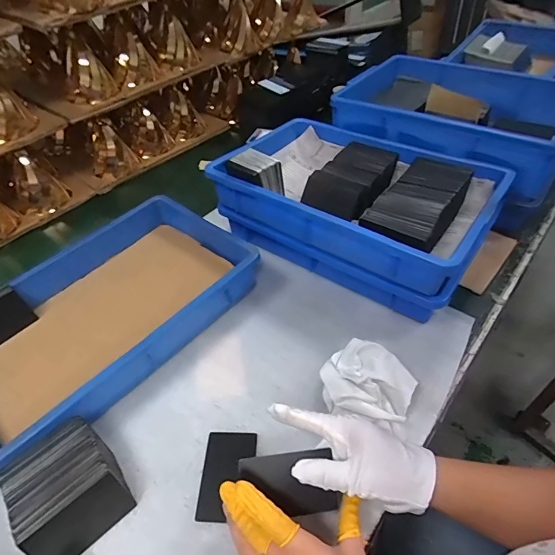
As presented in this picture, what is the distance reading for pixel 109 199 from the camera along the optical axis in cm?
76.0

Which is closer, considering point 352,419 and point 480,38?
point 352,419

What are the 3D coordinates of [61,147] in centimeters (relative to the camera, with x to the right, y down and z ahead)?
(-47.6, -28.5, 85.9)

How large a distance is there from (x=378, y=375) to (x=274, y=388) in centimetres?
11.9

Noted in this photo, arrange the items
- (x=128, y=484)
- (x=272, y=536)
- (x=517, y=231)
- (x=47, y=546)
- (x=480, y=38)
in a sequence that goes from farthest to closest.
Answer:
(x=480, y=38), (x=517, y=231), (x=128, y=484), (x=47, y=546), (x=272, y=536)

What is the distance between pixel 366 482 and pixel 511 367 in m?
1.12

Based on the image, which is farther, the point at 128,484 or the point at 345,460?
the point at 128,484

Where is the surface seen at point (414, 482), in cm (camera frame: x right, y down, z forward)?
(11.7, 17.6, 33.5)

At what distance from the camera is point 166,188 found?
0.76 m

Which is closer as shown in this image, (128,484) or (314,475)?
(314,475)

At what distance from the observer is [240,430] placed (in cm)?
42.6

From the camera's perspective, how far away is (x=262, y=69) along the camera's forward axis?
1.08m

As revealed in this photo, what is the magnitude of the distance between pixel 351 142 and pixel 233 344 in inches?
14.92

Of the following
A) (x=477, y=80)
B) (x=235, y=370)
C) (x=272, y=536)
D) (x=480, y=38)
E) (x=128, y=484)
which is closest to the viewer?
(x=272, y=536)

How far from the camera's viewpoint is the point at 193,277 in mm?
517

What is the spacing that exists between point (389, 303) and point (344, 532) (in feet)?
0.88

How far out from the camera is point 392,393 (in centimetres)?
41.5

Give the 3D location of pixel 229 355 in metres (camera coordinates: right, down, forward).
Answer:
(-0.060, 0.098, 0.489)

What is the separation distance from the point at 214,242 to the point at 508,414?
1.07 m

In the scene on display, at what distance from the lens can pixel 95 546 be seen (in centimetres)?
35.8

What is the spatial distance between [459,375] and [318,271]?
22.5 cm

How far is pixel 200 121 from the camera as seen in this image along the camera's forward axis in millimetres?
890

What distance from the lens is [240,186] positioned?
533 mm
